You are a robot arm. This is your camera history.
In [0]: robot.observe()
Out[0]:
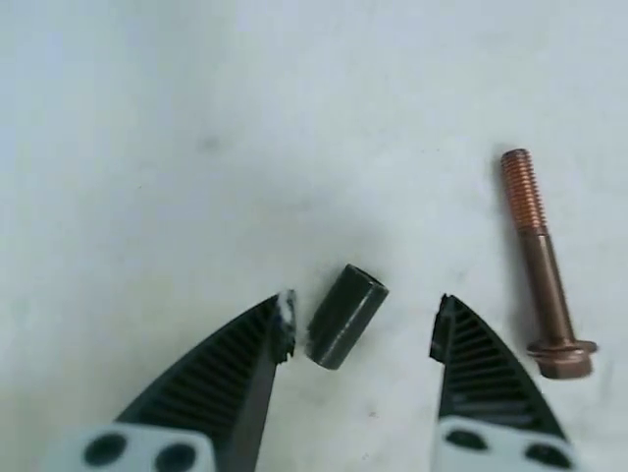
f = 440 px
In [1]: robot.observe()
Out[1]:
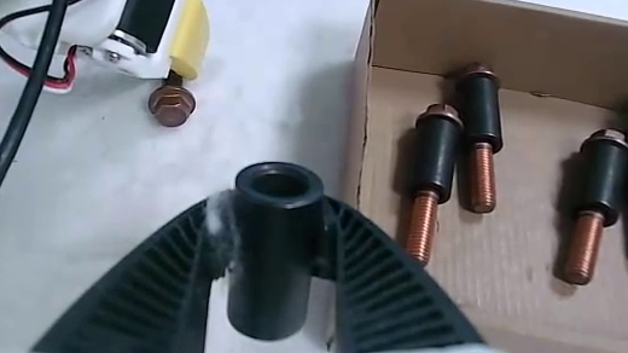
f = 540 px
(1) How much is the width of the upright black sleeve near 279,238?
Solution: 2.0 centimeters
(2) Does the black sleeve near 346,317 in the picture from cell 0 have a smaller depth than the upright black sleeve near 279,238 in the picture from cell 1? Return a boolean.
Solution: false
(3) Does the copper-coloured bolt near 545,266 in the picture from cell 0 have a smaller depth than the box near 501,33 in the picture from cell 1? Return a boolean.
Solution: true
